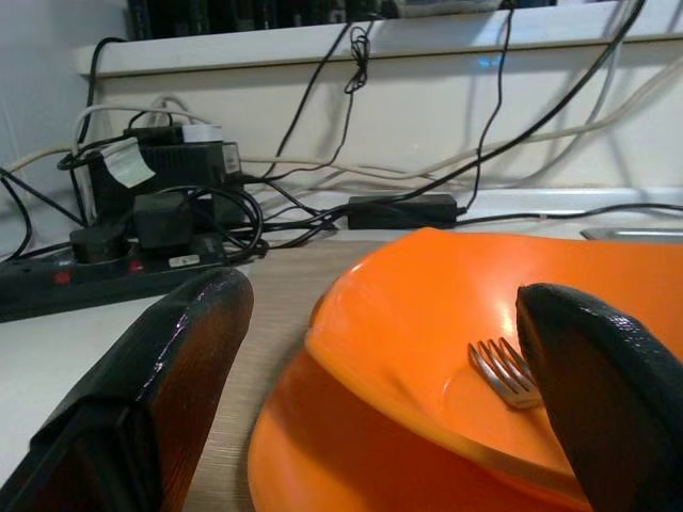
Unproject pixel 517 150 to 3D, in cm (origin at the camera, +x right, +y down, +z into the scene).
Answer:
(21.7, -13.5, 55.2)

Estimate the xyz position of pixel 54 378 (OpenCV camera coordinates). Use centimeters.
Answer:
(-17.0, 7.1, 25.2)

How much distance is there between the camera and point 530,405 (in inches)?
7.55

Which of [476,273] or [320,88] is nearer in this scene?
[476,273]

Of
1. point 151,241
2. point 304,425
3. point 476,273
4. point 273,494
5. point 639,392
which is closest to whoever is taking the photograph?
point 639,392

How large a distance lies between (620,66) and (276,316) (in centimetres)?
48.6

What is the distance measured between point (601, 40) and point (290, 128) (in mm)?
378

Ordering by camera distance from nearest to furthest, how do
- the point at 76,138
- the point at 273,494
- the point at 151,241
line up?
the point at 273,494
the point at 151,241
the point at 76,138

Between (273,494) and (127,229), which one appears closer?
(273,494)

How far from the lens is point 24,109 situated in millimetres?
501

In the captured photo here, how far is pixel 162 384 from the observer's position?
62 mm

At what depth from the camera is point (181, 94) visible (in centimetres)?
60.7

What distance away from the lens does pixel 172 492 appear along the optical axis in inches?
2.65

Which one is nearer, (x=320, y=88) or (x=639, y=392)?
(x=639, y=392)

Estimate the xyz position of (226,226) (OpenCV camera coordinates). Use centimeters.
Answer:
(-13.9, -3.5, 50.4)

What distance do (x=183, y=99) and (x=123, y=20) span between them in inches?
6.27

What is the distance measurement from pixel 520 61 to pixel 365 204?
24.7 cm

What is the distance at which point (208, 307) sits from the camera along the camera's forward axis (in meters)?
0.08

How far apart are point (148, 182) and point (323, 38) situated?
10.65 inches

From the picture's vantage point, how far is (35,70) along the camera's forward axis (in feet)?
1.70

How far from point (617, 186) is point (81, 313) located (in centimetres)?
60.5

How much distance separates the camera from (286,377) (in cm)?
18.6

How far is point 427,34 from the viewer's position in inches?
19.77
